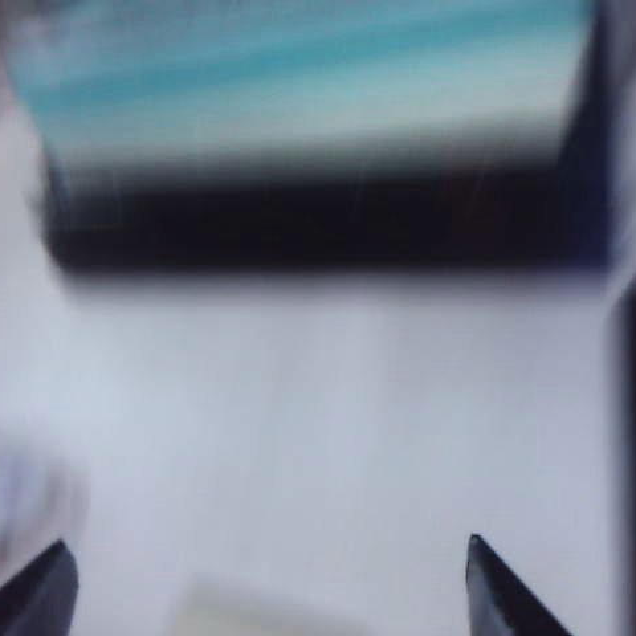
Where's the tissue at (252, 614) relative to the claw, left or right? left
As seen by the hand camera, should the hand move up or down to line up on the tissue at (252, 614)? down
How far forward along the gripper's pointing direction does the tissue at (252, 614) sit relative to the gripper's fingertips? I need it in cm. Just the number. 7.6
